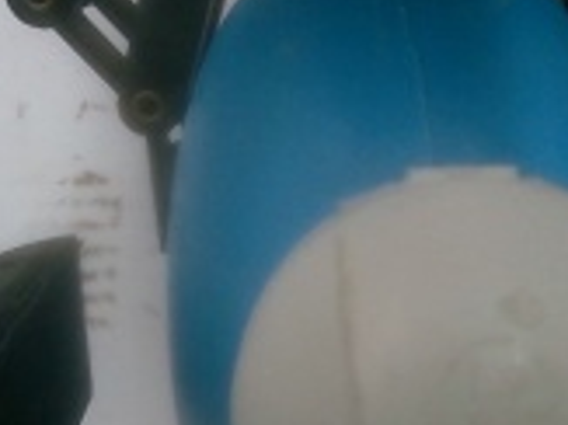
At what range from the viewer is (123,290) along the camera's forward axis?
343 millimetres

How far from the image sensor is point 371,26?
0.065 meters

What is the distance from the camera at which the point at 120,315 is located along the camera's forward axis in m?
0.343

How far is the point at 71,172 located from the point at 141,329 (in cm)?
8.0

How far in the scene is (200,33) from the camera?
0.362 feet

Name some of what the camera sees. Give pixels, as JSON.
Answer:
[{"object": "white cap", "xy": [482, 416]}]

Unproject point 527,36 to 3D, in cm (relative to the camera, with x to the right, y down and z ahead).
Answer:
(2.0, -1.5, 6.4)

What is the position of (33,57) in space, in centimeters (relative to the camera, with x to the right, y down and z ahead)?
(-11.8, -7.3, 35.9)

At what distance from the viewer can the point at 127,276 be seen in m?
0.344

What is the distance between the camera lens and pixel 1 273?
3.74 inches

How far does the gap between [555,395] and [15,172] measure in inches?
13.51

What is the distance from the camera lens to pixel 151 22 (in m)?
0.111

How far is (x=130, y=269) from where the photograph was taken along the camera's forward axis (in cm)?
34.4

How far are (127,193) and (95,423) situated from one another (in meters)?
0.106

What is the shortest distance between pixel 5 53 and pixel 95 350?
147 millimetres
